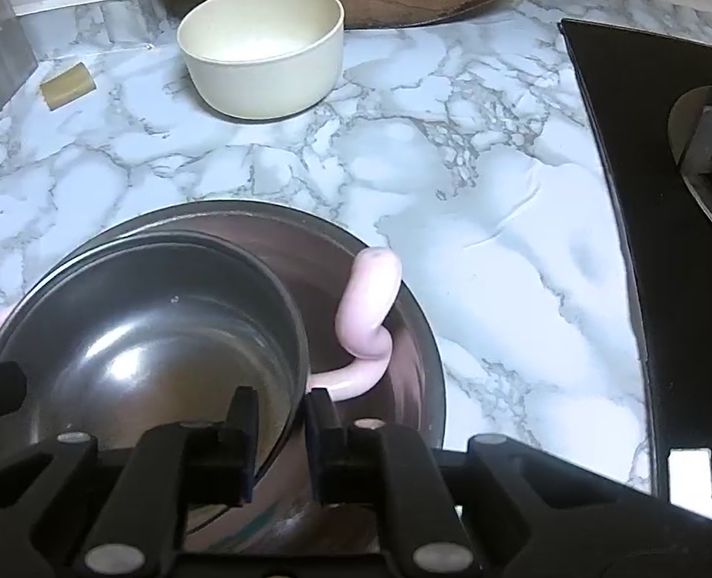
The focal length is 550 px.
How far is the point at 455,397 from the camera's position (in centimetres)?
25.4

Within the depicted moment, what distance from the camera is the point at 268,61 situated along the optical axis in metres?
0.312

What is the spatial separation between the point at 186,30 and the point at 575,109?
0.925 ft

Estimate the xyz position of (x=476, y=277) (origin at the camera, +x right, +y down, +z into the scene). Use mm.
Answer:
(64, -6, 291)

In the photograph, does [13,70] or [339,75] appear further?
[13,70]

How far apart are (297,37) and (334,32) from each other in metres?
0.075

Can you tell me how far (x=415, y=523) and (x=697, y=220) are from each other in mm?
318

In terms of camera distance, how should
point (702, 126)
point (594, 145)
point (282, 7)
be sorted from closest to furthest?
1. point (702, 126)
2. point (594, 145)
3. point (282, 7)

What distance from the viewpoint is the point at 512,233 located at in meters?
0.306

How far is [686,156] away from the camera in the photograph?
11.61 inches

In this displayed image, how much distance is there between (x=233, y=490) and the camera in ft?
0.313

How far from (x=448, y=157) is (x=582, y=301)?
124 millimetres

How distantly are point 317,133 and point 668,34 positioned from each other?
36.7cm

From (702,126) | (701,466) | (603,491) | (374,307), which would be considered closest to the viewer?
(603,491)

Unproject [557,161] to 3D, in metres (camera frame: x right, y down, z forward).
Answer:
(0.132, -0.080, 0.338)

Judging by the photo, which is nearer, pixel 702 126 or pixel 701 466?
pixel 701 466

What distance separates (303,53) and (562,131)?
0.181 metres

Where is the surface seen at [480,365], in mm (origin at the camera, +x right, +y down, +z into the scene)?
(60, 37, 263)

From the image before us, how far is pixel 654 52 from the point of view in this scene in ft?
1.311

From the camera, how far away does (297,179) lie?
334 millimetres

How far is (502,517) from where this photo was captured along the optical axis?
0.237 ft

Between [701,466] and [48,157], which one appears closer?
[701,466]

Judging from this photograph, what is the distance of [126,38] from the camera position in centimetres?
42.3
